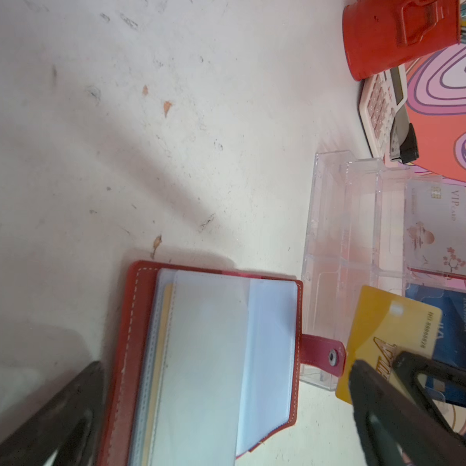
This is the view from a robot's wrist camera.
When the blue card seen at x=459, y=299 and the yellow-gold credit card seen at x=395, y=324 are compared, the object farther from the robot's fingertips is the blue card.
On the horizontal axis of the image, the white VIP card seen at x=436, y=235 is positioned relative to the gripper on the right.
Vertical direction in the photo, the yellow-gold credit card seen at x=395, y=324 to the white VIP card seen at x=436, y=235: up.
